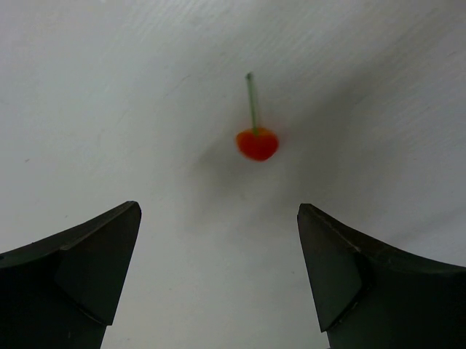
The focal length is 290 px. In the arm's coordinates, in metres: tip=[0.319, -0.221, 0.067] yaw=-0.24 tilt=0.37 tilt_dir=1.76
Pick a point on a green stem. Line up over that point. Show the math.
Green stem: pixel (250, 79)
Spot straight below the gripper: (233, 160)
Gap right in the image ≈ 0.010 m
Gap up in the image ≈ 0.055 m
Image right, in the arm's axes = (cos(yaw), sin(yaw)) = (cos(-0.24), sin(-0.24)) = (0.971, -0.238)
Image up, in the arm's axes = (-sin(yaw), cos(yaw)) = (0.238, 0.971)
Move = gap right × image right + gap up × image up = 0.010 × (0.971, -0.238) + 0.055 × (0.238, 0.971) = (0.023, 0.051) m
Goal = tip + move = (0.319, -0.221) + (0.023, 0.051) = (0.342, -0.170) m
Length of the move = √(0.023² + 0.051²) = 0.056 m
Lined up before moving (within 0.02 m)? 0.056 ≥ 0.02, so no
